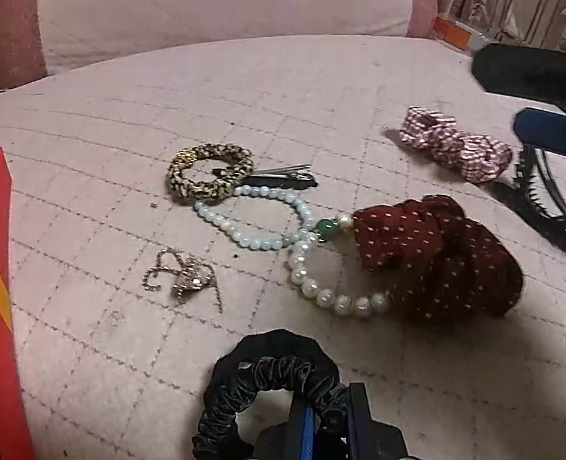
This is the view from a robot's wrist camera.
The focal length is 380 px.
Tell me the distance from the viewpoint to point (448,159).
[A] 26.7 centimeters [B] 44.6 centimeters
A
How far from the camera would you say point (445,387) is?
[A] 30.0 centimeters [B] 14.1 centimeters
B
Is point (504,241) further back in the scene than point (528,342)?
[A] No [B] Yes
B
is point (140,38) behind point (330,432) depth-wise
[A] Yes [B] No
A
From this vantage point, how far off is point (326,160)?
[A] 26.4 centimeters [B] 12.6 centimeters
A
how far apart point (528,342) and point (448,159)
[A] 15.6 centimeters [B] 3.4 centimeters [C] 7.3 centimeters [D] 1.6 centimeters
A
